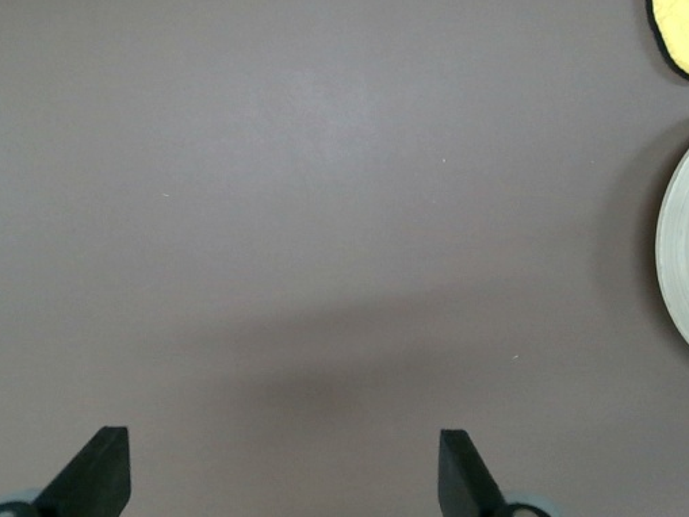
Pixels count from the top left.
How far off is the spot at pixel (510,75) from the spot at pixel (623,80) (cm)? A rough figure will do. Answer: 11 cm
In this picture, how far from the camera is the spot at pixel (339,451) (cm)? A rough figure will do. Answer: 55 cm
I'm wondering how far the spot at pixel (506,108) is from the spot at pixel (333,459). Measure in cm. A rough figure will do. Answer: 40 cm
